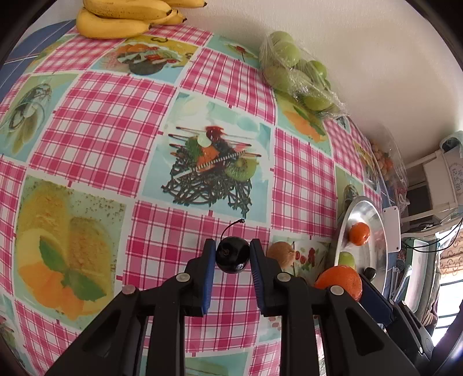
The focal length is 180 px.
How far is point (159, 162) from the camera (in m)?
0.137
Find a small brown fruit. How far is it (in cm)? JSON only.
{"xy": [281, 254], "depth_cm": 14.5}
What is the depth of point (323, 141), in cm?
25.0
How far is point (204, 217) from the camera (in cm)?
14.4
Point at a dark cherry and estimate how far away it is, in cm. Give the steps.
Position in the image: (233, 258)
Opposite edges: (231, 274), (234, 236)
Apparent span = √((234 - 231)² + (274 - 236)²) = 38 px
Physical span ≈ 2.8 cm
Depth = focal length × physical span / apparent span = 180 × 2.8 / 38 = 13.3 cm
